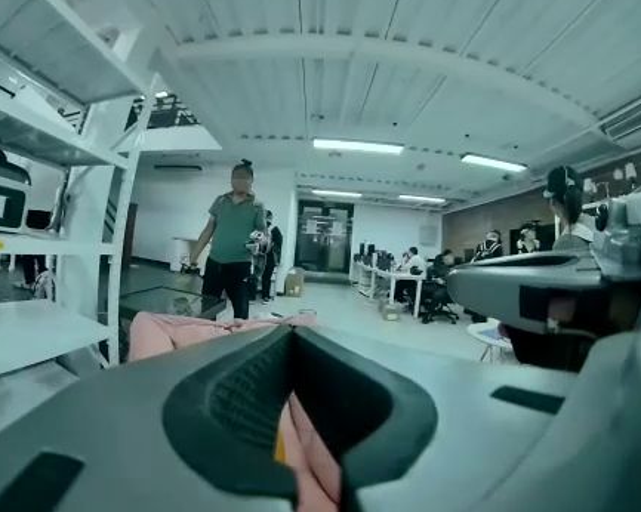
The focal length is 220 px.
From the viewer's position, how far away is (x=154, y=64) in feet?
4.118

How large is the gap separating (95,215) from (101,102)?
744 millimetres

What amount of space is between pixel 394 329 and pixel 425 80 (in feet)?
10.683

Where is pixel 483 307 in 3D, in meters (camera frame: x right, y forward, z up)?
(0.096, 0.122, -0.032)

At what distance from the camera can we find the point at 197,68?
1679mm

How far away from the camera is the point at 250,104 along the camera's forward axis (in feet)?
8.066

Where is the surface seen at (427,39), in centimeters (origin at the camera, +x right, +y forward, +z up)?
(99.5, 132.2, 178.4)

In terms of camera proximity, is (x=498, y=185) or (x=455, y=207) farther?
(x=455, y=207)

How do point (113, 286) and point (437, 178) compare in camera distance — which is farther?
point (437, 178)

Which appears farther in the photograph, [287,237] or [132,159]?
[287,237]

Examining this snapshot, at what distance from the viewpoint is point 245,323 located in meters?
0.759

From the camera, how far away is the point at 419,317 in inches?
156.00

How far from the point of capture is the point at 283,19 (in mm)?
1195

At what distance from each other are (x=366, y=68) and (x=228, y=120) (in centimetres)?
215.6

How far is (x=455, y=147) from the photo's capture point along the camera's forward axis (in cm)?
328.7

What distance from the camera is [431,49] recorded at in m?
1.413

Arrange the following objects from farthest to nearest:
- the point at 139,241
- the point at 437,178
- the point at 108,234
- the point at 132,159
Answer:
the point at 437,178, the point at 139,241, the point at 108,234, the point at 132,159

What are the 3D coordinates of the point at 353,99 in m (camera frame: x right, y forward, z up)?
(0.447, 2.330, 1.870)

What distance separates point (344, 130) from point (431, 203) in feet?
10.962

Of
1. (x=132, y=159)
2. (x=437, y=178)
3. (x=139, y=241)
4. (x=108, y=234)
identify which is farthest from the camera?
(x=437, y=178)

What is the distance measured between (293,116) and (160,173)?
3336mm

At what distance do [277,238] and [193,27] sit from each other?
380.1cm

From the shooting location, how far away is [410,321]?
147.33 inches
